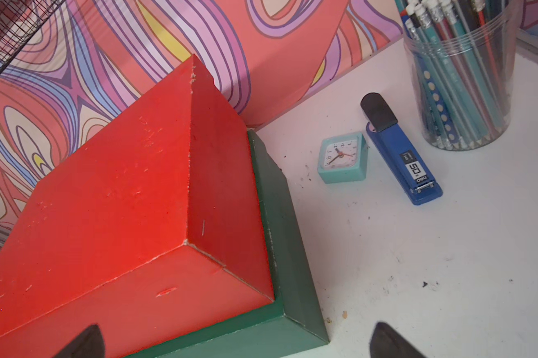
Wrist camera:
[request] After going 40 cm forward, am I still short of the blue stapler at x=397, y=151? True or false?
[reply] False
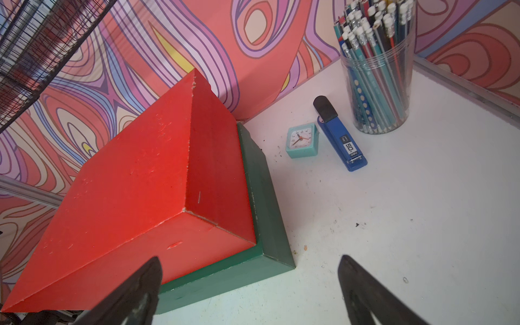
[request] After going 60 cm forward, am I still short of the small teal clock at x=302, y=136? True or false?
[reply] False
